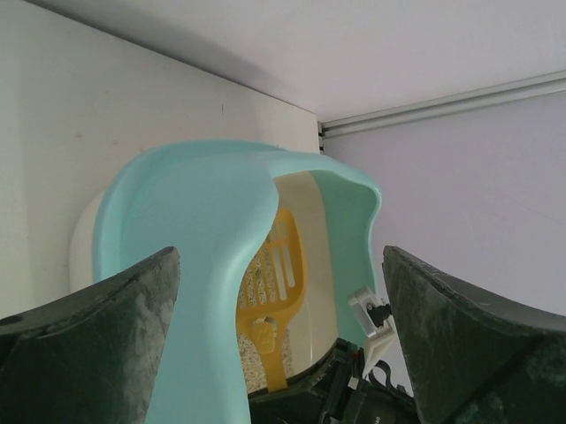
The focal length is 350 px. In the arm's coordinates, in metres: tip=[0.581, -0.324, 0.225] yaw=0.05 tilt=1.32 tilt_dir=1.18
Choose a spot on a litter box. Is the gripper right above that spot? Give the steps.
Litter box: pixel (207, 198)
Going straight down, the gripper lands at: (46, 265)
Offset right in the image ≈ 0.015 m
Offset up in the image ≈ 0.035 m
Image right, in the arm's axes = (cos(yaw), sin(yaw)) = (cos(0.05), sin(0.05)) = (0.999, 0.050)
Image up, in the arm's axes = (-sin(yaw), cos(yaw)) = (-0.050, 0.999)
Move = offset right * image right + offset up * image up = 0.015 * (0.999, 0.050) + 0.035 * (-0.050, 0.999) = (0.013, 0.036) m
Goal = tip + move = (0.581, -0.324) + (0.013, 0.036) = (0.594, -0.288) m
Distance to move = sqrt(0.013^2 + 0.036^2) = 0.038 m
Lined up (within 0.02 m)? 0.038 >= 0.02, so no
